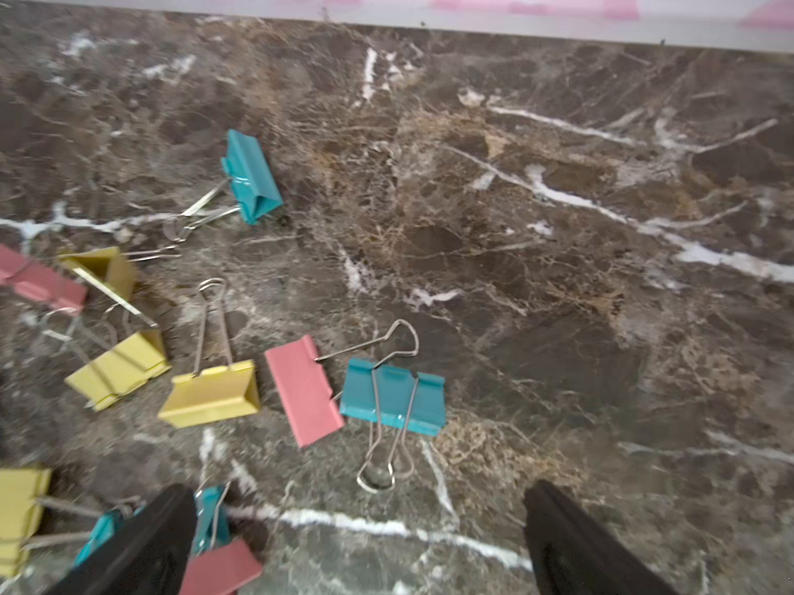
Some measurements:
Query: Is the blue clip @ x=247, y=169 at a distance of less than 90 mm from the tips of the gripper fingers?
Result: nope
Query: How far ahead of the fingertips is the yellow clip @ x=11, y=516, measured along the gripper's pointing direction? Give it in millimeters. Tell me briefly.
Result: About 59 mm.
Query: If I wanted my jaws lined up with the yellow clip @ x=11, y=516, how far would I slide sideways? Give it in millimeters. Tell me briefly.
Result: Something like 193 mm left.
Query: teleop check: sideways distance from claw to the teal clip @ x=212, y=521? Give it in millimeters. Tell me briefly.
Result: For the teal clip @ x=212, y=521: 74 mm left.
